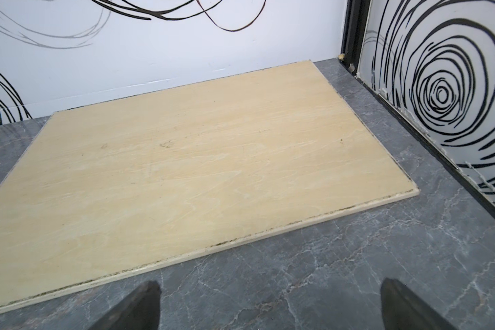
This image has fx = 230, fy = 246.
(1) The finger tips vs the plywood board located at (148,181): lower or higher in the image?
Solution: lower
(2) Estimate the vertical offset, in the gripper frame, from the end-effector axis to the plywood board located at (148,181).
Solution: down by 0.05 metres
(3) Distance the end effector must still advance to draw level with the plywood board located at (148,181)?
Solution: roughly 0.16 metres
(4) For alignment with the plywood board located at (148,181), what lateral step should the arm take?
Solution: left by 0.14 metres
